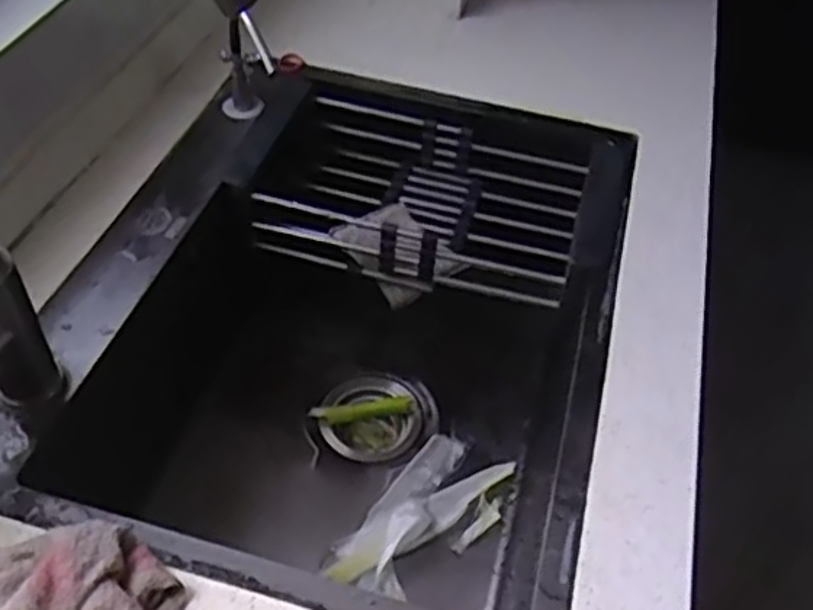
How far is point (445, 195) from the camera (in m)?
0.88
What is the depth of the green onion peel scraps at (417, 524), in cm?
82.5
